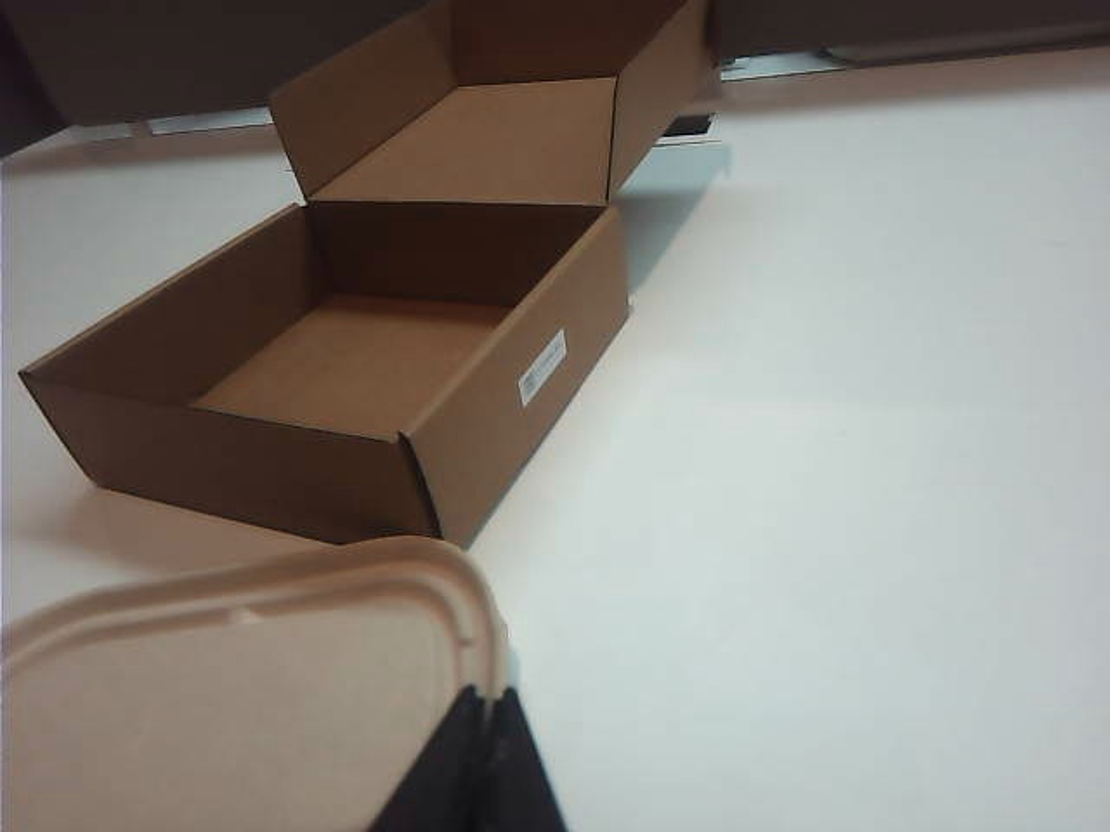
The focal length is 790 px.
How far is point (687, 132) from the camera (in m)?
0.632
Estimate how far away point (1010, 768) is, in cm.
20.3
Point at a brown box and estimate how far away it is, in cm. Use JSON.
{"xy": [352, 373], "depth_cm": 41.5}
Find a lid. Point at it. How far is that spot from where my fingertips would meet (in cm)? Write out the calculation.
Where the fingertips would meet: pixel (491, 720), depth: about 9.6 cm
Lid: pixel (476, 99), depth: about 54.6 cm
Forward = object depth - fingertip depth = 54.6 - 9.6 = 45.0 cm
Right of the fingertips: about -5.2 cm
Down from the fingertips: about -25.4 cm
Straight-line distance = sqrt(forward^2 + right^2 + down^2) = sqrt(45.0^2 + (-5.2)^2 + (-25.4)^2) = 51.9 cm
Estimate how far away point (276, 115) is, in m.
0.442
